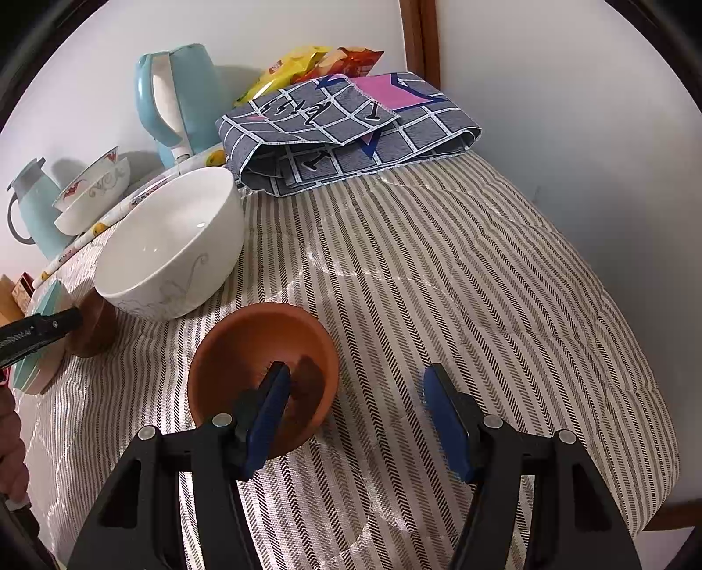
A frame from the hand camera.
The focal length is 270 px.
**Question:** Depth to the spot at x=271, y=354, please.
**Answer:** 12.8 cm

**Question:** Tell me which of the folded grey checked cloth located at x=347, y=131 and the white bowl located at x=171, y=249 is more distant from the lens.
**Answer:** the folded grey checked cloth

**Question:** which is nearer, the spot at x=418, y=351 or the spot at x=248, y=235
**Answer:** the spot at x=418, y=351

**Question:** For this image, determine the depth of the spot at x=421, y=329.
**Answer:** 14.1 cm

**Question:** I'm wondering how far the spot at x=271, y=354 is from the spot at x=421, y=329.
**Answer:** 7.9 cm

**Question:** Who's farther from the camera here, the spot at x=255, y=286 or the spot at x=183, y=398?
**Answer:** the spot at x=255, y=286

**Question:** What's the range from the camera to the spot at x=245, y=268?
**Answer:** 18.3 cm

